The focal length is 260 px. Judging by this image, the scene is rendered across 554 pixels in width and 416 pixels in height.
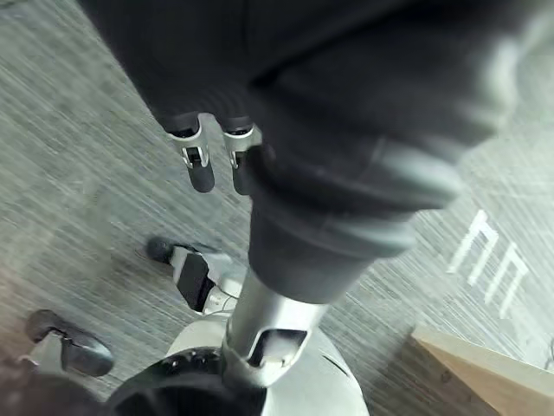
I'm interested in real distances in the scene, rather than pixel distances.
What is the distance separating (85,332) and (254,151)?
26.91 inches

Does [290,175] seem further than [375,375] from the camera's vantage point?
No

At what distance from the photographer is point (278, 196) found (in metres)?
0.073

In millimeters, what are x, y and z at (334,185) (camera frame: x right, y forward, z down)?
(12, 66, -7)

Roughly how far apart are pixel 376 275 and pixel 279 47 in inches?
34.03

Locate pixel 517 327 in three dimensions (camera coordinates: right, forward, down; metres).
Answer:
(0.999, 1.130, 0.483)

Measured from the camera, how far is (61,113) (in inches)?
21.11

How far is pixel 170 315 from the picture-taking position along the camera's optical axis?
61.2cm

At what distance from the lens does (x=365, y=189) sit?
0.065 meters

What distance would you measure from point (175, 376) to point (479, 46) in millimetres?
159

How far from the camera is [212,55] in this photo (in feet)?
0.226

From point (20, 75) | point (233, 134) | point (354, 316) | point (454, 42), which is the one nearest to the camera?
point (454, 42)

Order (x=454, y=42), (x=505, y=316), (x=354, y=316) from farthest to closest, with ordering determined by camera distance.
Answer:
1. (x=505, y=316)
2. (x=354, y=316)
3. (x=454, y=42)

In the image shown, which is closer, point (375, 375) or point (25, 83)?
point (25, 83)

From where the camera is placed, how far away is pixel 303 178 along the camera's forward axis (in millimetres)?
68

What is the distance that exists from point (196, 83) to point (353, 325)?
2.795ft

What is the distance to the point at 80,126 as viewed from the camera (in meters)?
0.545

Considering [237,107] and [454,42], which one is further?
[237,107]

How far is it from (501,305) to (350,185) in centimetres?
139.4

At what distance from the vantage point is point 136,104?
578 millimetres

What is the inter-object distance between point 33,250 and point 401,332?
1.011 meters

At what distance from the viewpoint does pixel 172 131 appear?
0.427 ft

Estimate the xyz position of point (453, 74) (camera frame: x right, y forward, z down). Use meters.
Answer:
(0.027, 0.042, -0.022)
